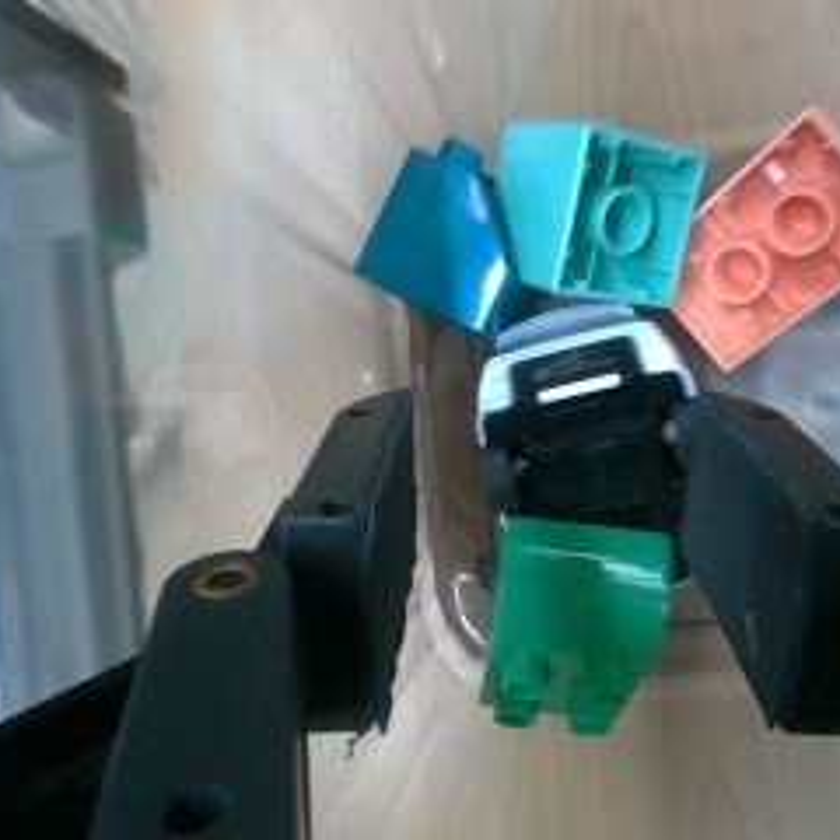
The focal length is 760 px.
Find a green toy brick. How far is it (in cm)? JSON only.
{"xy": [575, 617], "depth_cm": 13.9}
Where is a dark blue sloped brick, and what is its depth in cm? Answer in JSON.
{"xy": [439, 246], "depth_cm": 15.2}
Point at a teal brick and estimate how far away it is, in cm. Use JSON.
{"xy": [603, 208], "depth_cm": 14.8}
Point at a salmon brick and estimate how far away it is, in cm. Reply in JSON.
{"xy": [789, 229], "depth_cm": 15.9}
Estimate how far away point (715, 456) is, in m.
0.095
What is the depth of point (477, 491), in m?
0.189
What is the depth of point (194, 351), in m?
0.197
